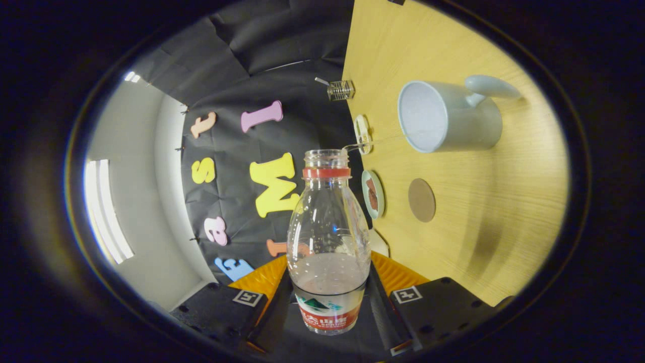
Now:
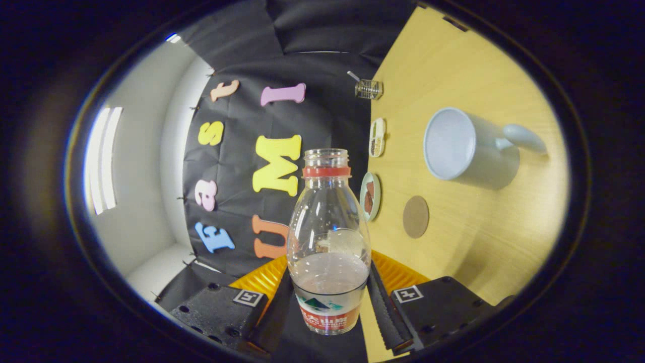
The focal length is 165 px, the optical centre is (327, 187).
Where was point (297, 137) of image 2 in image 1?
[287, 155]
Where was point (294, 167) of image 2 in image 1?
[292, 185]
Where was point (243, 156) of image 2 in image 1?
[240, 186]
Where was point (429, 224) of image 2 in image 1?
[436, 202]
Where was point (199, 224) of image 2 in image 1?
[218, 259]
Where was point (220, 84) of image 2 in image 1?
[198, 119]
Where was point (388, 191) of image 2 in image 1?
[388, 183]
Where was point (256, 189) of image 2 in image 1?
[262, 215]
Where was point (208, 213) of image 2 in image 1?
[223, 247]
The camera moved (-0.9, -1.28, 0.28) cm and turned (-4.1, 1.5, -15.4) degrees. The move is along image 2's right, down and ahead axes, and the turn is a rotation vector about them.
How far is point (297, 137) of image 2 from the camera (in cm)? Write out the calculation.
In image 1: (287, 155)
Lens distortion: too large to triangulate
Depth by eye ≈ 83.0 cm
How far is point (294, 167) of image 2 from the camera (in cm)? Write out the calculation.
In image 1: (292, 185)
Lens distortion: small
Corrected for the turn = (292, 185) rotated by (4.1, -1.5, 15.4) degrees = (291, 163)
Disparity in y = 163 - 167 = -4 px, too small to triangulate
Depth by eye ≈ 84.9 cm
